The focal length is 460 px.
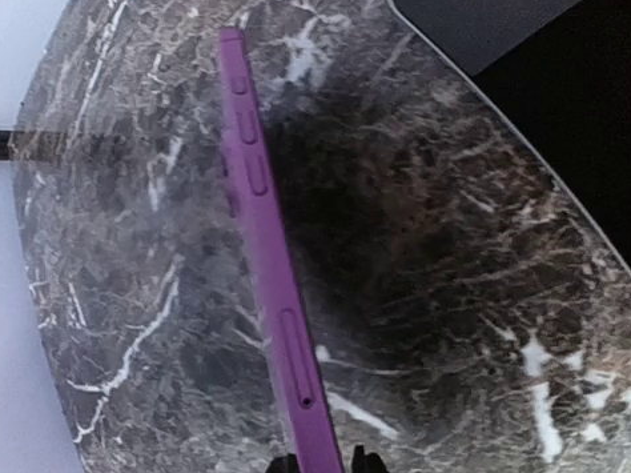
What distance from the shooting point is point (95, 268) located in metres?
0.288

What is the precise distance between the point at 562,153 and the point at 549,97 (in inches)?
0.59

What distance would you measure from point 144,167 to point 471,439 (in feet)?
0.678

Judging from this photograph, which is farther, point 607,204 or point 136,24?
point 136,24

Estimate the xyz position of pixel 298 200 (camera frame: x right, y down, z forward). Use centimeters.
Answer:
(-0.6, -1.3, 16.8)

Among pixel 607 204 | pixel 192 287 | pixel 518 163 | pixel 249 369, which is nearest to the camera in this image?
pixel 607 204

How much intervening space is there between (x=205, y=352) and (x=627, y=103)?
19.8cm

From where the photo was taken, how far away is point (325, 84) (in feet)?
0.516

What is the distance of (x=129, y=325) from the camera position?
0.261 metres

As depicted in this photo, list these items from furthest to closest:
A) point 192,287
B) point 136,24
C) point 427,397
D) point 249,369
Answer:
point 136,24
point 192,287
point 249,369
point 427,397

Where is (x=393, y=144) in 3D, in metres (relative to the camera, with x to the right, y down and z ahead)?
(0.025, -0.029, 0.142)

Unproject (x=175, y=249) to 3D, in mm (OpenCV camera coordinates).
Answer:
(-70, 7, 222)

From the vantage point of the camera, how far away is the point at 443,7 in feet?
0.384

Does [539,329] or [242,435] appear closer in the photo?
[539,329]

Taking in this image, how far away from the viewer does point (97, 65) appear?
278 millimetres

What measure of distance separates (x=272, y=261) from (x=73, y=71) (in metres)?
0.315

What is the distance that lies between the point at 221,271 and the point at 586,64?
162 mm

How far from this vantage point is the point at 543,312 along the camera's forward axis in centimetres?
11.5

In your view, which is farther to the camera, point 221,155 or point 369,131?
point 221,155

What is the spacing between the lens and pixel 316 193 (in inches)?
6.42

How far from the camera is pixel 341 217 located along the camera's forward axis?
0.514 feet

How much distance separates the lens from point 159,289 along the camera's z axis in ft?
0.768

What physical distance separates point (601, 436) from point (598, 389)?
0.58 inches
